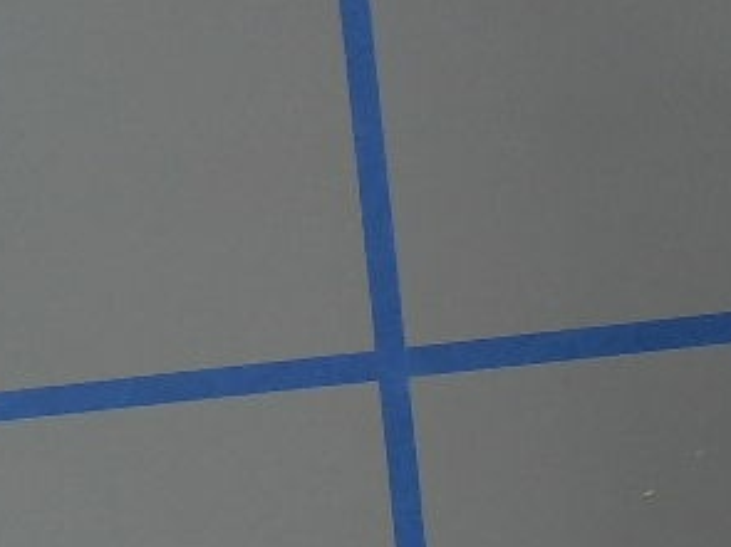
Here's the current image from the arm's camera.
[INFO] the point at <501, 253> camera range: 0.39 m.
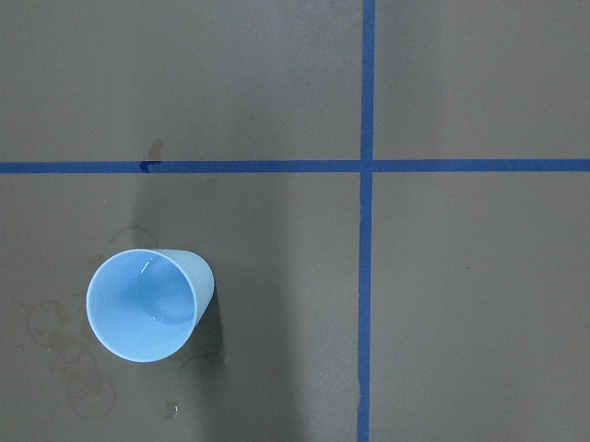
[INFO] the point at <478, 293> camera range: 0.35 m.
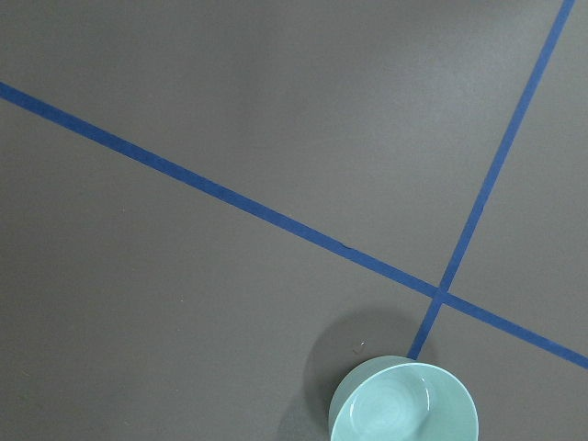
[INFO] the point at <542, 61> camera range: 0.37 m.
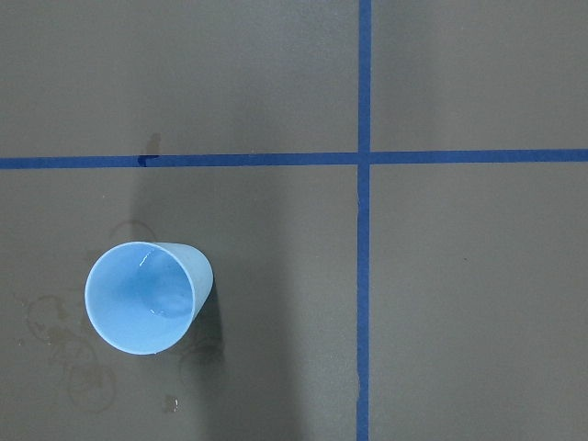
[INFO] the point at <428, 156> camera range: 0.35 m.
